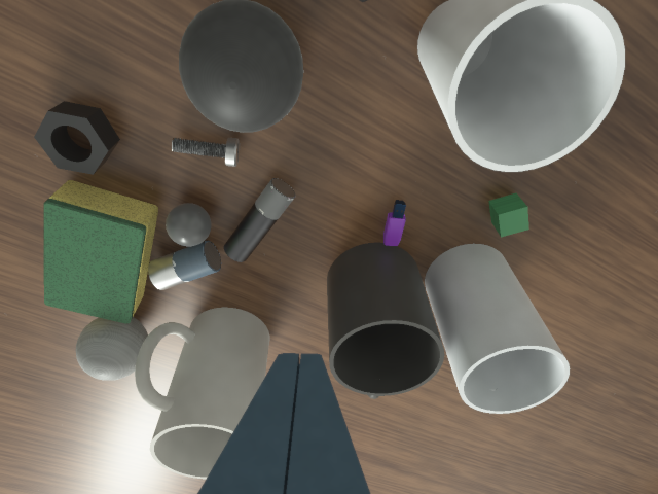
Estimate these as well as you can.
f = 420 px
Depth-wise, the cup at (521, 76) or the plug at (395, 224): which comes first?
cup
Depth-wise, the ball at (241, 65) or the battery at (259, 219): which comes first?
ball
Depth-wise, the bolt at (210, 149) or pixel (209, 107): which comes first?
pixel (209, 107)
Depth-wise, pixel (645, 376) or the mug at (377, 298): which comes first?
mug at (377, 298)
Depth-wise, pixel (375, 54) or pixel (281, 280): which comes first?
pixel (375, 54)
